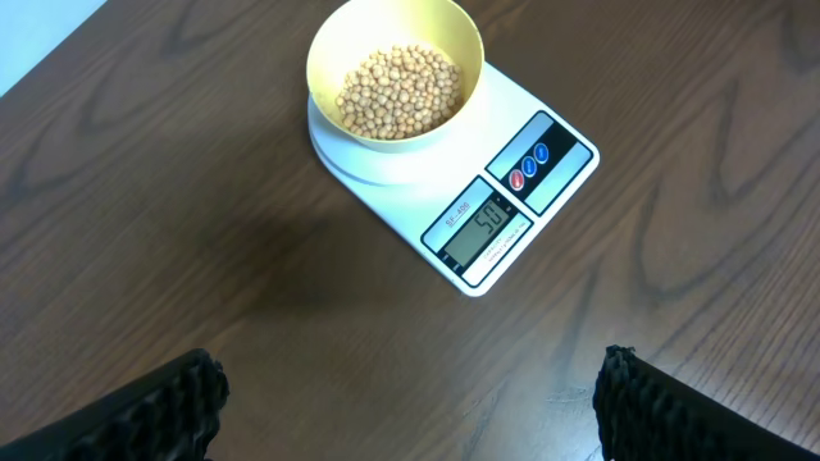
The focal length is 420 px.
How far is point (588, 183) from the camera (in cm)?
32.8
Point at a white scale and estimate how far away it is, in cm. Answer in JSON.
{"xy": [468, 194], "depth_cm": 31.3}
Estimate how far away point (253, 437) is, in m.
0.302
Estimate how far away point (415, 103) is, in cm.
30.6
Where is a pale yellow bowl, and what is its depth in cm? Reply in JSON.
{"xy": [372, 24], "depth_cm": 30.8}
